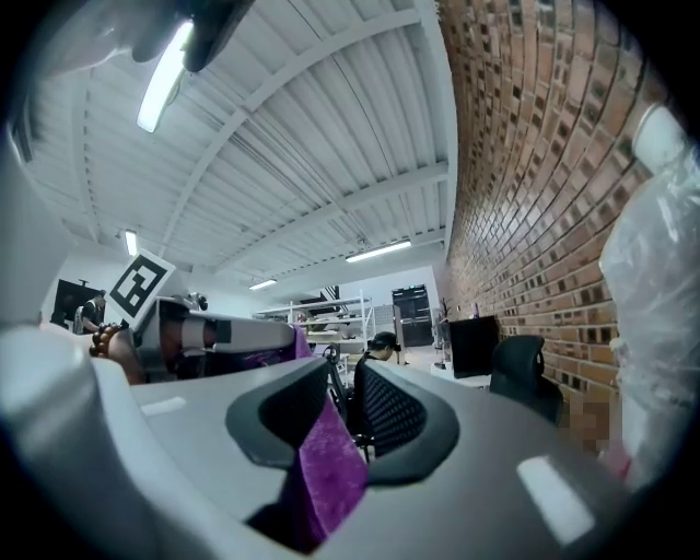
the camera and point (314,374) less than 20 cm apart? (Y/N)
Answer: Y.
